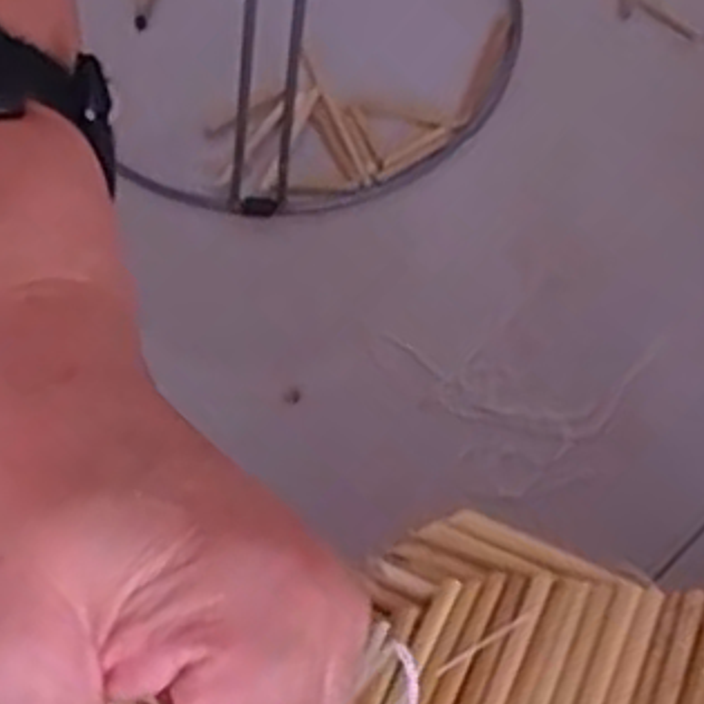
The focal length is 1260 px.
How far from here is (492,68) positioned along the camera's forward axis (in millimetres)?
905

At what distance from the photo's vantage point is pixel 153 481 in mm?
209

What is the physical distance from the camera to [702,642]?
0.456m

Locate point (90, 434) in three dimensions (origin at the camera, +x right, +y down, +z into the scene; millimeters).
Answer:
(-45, 14, 214)

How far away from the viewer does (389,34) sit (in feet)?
2.983

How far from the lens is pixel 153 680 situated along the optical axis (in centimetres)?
20.5

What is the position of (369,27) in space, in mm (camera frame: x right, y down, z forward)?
(12, -235, 912)

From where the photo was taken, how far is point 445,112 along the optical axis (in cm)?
86.9

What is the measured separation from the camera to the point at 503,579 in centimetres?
45.7

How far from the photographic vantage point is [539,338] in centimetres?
79.6

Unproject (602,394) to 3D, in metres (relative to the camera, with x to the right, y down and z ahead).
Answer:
(0.145, 0.024, 0.778)

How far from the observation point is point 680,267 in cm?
89.4
